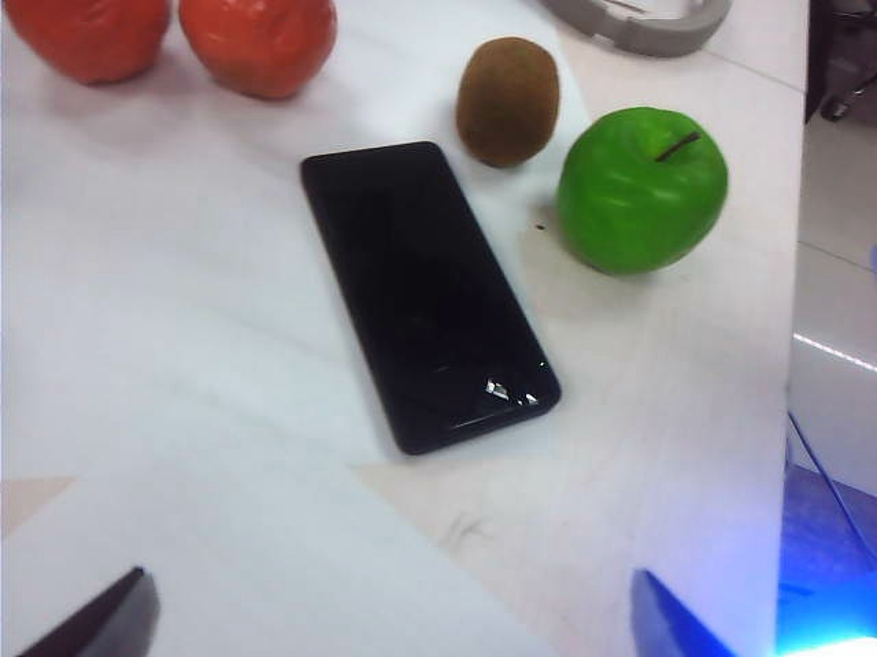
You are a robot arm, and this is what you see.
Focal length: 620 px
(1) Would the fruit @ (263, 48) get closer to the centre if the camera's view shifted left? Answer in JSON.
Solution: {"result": "yes"}
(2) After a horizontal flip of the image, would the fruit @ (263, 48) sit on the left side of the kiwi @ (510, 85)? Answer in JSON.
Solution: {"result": "no"}
